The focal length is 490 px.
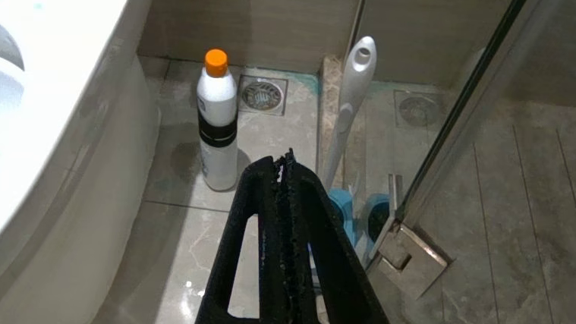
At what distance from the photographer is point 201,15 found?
38.73 inches

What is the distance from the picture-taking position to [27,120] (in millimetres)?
429

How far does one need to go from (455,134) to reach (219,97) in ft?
1.349

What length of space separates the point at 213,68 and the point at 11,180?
0.370 meters

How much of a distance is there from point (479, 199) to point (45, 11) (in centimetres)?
46.9

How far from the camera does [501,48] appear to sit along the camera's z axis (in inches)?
12.86

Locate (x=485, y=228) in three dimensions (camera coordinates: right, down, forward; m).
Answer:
(0.159, 0.056, 0.420)

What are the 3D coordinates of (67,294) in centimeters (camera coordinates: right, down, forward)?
(-29.6, 17.7, 61.7)

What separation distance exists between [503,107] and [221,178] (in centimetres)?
57.7

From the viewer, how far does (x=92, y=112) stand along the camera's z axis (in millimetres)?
481

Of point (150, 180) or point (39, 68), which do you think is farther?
point (150, 180)

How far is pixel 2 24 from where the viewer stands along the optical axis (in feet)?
1.643

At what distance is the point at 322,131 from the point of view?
949mm

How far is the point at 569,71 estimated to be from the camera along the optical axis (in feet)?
1.038

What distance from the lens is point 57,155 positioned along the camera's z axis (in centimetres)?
42.1

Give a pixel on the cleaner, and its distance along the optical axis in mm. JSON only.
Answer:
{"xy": [218, 119], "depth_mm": 741}

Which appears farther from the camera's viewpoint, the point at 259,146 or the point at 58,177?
the point at 259,146

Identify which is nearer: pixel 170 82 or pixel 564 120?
pixel 564 120
